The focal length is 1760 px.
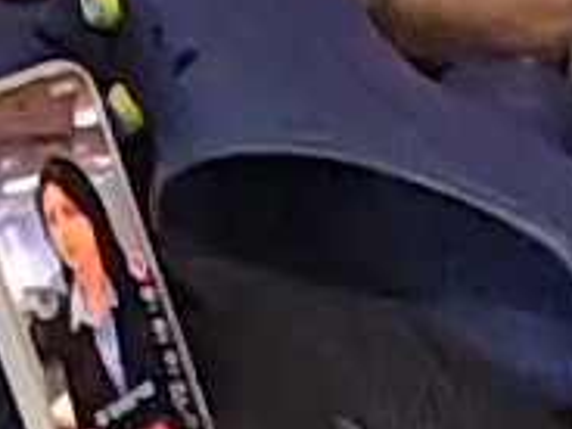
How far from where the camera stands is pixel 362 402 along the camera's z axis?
633 millimetres

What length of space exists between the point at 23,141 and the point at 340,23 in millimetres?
133

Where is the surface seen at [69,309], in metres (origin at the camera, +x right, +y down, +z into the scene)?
(-0.076, 0.033, 0.623)

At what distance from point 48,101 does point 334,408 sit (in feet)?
0.495

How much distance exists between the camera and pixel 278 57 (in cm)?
65.3

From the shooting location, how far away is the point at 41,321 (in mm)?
612

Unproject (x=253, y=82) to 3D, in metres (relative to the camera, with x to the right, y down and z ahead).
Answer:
(-0.012, -0.048, 0.645)

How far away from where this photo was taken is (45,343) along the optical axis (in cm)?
61.4

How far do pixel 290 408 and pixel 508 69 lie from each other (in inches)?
8.99

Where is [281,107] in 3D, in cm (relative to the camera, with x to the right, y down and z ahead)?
(-0.2, -3.9, 63.1)

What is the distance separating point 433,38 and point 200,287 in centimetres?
51.4

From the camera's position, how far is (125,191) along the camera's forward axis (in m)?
0.660

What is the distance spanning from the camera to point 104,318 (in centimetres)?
63.4

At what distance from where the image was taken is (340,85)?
25.53 inches

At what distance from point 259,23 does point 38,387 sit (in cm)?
16.3

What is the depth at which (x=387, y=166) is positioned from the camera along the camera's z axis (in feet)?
2.057

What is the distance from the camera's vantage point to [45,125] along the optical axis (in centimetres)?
63.0
